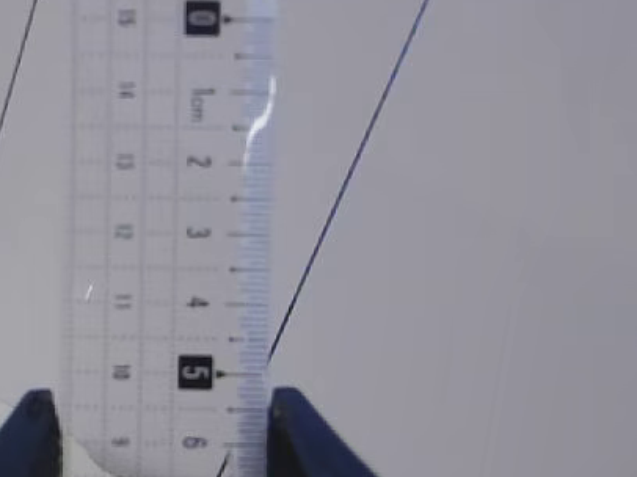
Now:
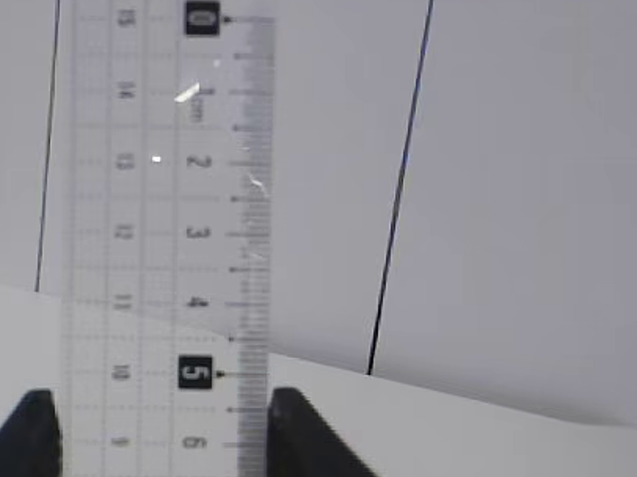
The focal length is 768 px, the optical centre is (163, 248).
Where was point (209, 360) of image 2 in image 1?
moved
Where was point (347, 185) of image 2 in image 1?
hidden
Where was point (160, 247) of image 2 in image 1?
moved
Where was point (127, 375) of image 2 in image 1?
moved
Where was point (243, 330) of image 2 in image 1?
moved
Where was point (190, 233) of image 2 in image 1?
moved
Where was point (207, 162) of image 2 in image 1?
moved
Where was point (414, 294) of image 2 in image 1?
hidden
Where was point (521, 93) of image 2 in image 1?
[364, 345]
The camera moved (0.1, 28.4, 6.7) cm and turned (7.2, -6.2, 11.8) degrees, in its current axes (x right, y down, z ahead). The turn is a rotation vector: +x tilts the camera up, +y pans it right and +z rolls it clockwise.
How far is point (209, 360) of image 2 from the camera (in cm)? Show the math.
Match in image 1: it moved, so can't triangulate
Estimated depth ≈ 10.8 cm
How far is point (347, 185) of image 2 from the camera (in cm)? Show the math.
Match in image 1: hidden, so can't triangulate
Estimated depth ≈ 76.6 cm
